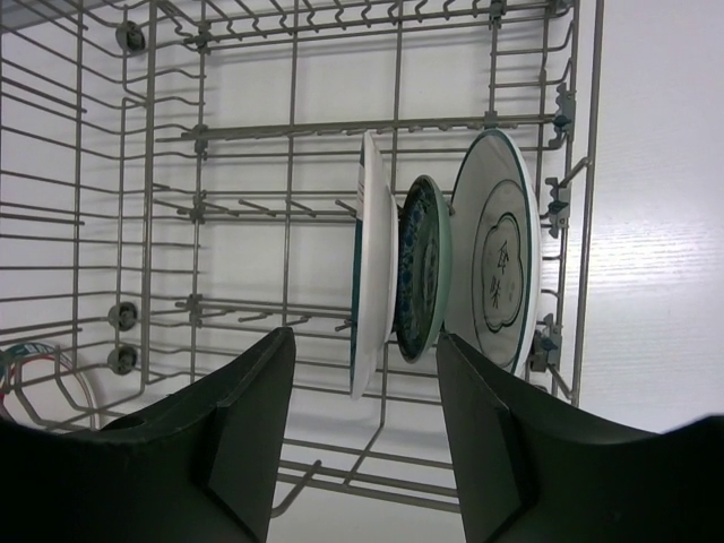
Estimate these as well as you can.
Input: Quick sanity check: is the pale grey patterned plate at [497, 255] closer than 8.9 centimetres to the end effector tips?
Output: no
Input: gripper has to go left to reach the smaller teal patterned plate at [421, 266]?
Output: no
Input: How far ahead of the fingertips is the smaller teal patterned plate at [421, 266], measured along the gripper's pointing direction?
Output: 7.3 inches
